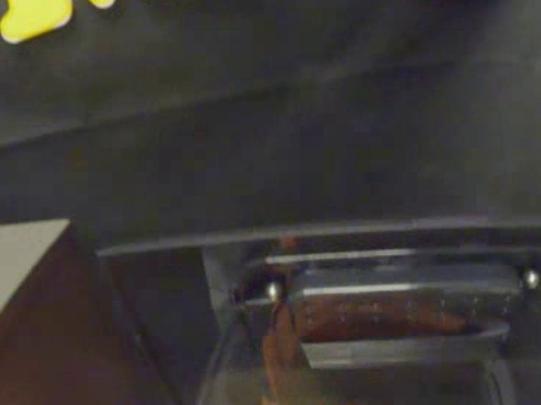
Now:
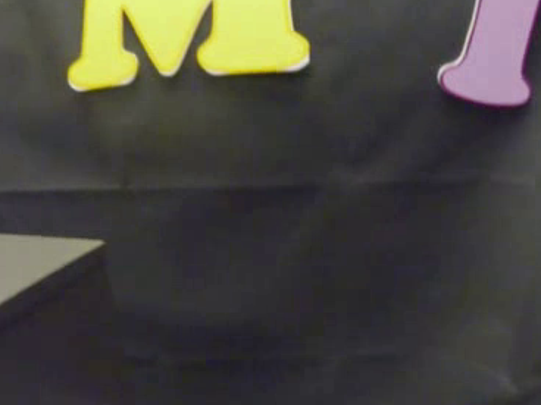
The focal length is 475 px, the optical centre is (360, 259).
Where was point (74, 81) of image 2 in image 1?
[8, 34]
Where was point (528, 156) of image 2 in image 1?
[511, 35]
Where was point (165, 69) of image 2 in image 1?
[102, 2]
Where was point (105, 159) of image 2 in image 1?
[62, 101]
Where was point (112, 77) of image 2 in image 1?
[47, 21]
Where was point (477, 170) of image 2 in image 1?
[457, 52]
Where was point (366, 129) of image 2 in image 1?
[332, 24]
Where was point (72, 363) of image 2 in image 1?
[83, 344]
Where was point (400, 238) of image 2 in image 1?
[384, 129]
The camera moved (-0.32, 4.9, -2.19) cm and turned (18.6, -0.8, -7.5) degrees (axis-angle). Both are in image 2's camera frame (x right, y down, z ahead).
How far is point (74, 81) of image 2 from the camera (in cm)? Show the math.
Same point in image 1: (8, 34)
Lens distortion: too large to triangulate
Depth by eye ≈ 55.5 cm
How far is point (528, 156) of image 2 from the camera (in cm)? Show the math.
Same point in image 1: (511, 35)
Lens distortion: too large to triangulate
Depth by eye ≈ 64.3 cm
